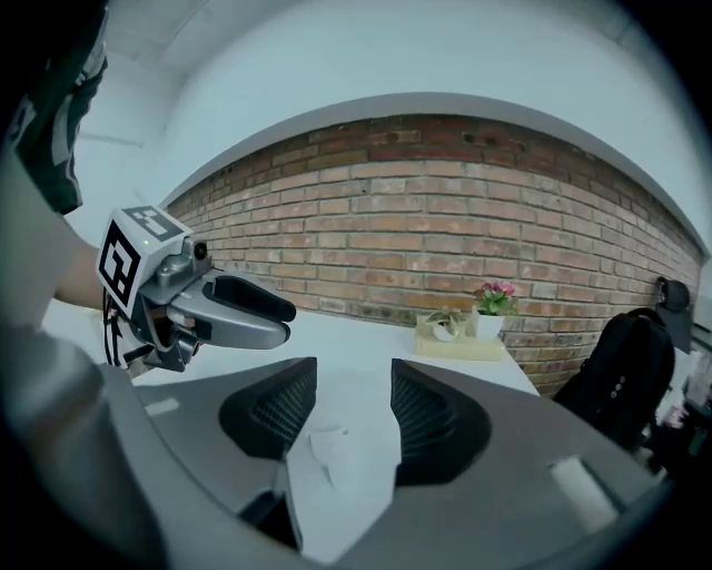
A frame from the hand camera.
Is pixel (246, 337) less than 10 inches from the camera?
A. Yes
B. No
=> A
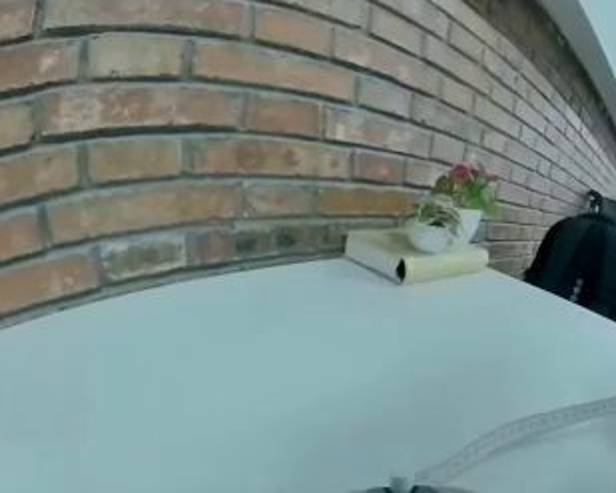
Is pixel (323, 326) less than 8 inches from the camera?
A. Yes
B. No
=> B
